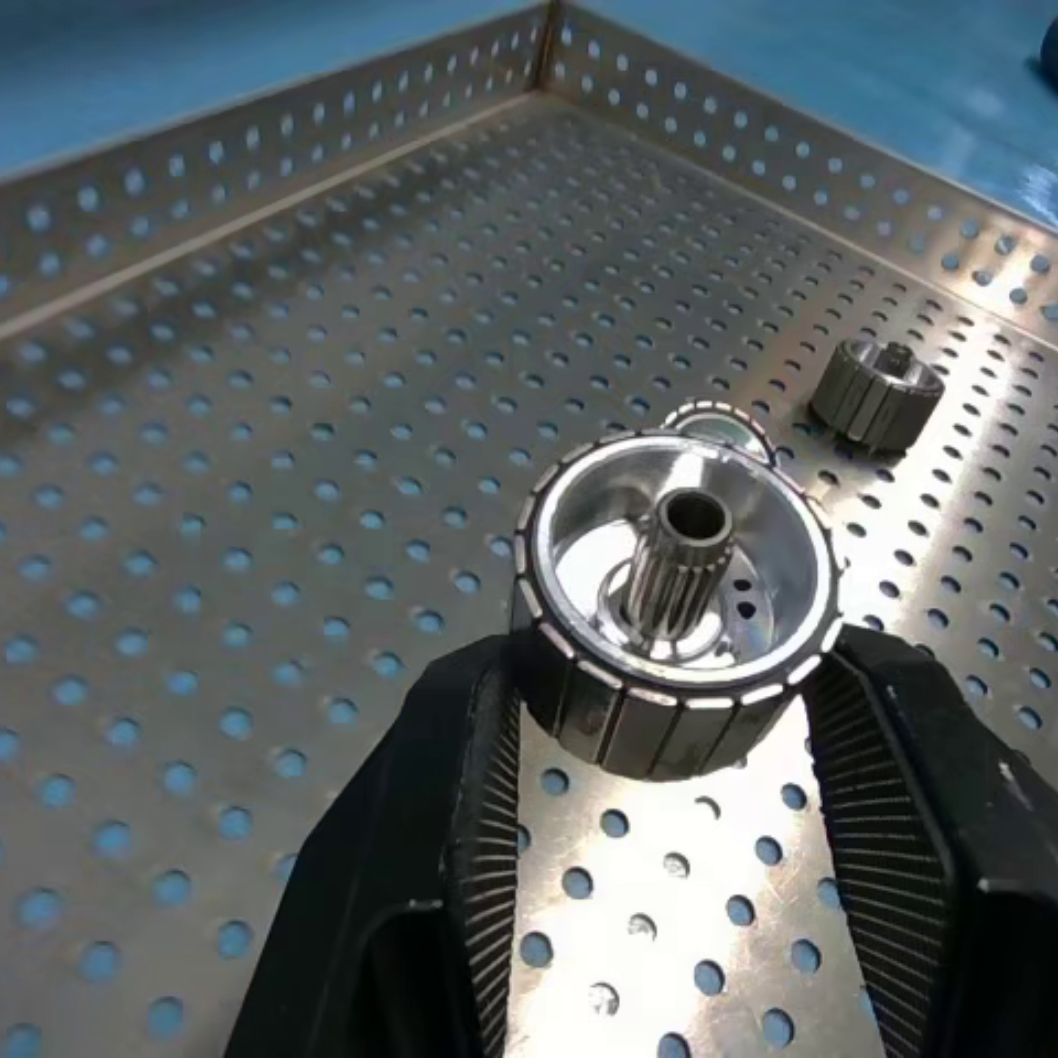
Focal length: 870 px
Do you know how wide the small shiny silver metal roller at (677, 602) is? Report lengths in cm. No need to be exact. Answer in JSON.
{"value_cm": 4}

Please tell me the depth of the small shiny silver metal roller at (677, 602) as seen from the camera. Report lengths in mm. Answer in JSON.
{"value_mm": 92}

